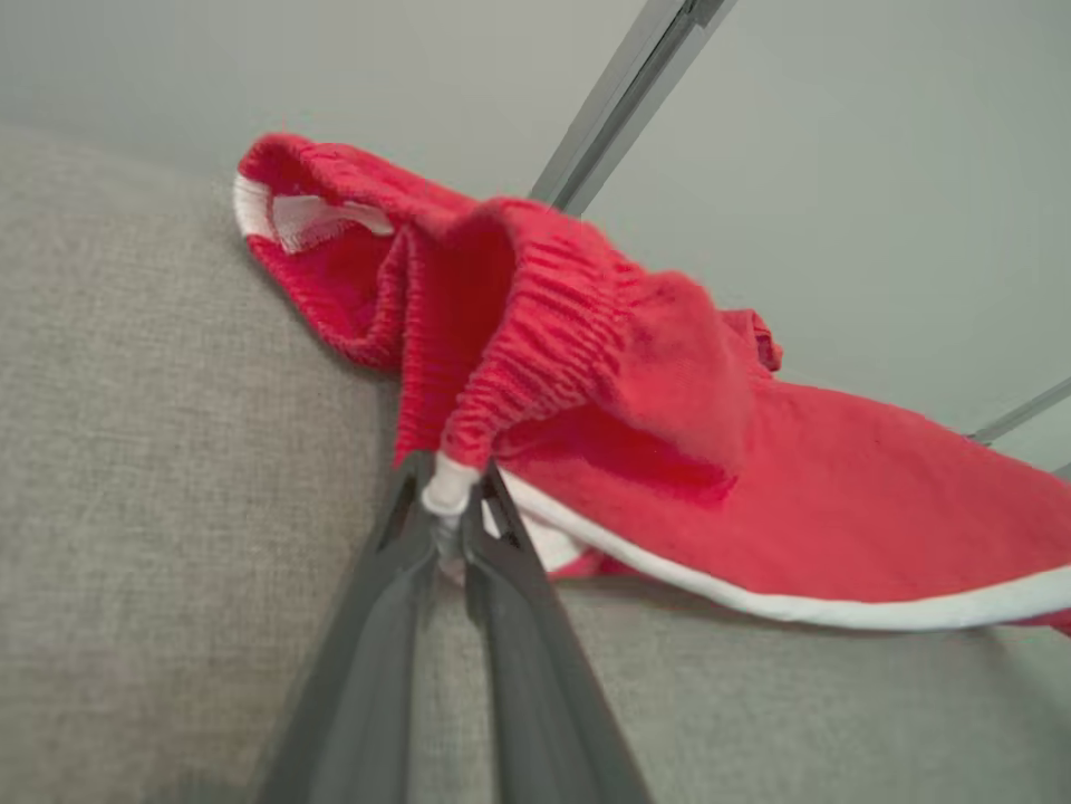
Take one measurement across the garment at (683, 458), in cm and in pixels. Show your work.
Physical span ≈ 29.2 cm
Endpoints: (238, 223), (994, 622)
Span in the image = √((994 - 238)² + (622 - 223)²) = 855 px
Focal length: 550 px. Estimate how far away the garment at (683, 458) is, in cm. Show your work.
Distance = focal length · physical span / span in the image = 550 · 29.2 / 855 = 18.8 cm
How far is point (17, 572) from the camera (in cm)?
9.1
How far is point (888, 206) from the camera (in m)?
0.594
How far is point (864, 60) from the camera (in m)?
0.463
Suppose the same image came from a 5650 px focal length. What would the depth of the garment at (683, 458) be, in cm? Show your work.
Distance = focal length · physical span / span in the image = 5650 · 29.2 / 855 = 193.0 cm
